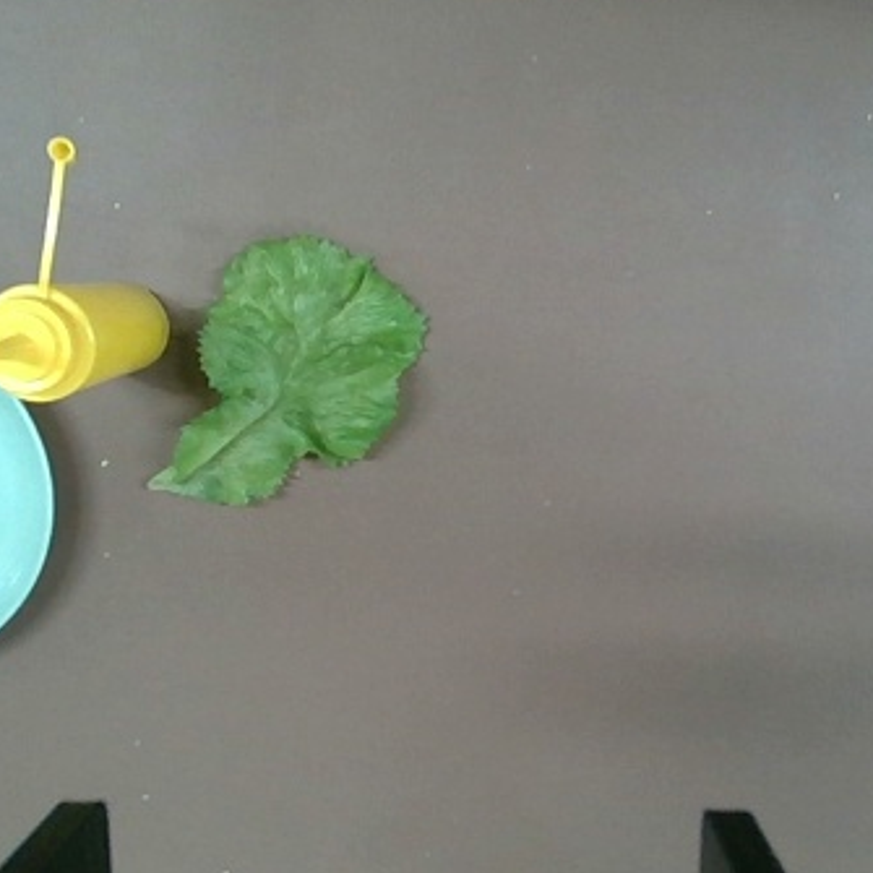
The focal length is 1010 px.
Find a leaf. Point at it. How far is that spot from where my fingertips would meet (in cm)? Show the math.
Where the fingertips would meet: pixel (414, 833), depth ≈ 16.4 cm
Leaf: pixel (308, 337), depth ≈ 53.6 cm
Forward = object depth - fingertip depth = 53.6 - 16.4 = 37.2 cm
Right of the fingertips ≈ -8.1 cm
Down from the fingertips ≈ -12.8 cm
Total distance = √(forward² + right² + down²) = √(37.2² + (-8.1)² + (-12.8)²) = 40.2 cm
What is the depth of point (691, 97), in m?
0.541
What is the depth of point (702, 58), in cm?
53.8
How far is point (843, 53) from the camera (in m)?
0.542
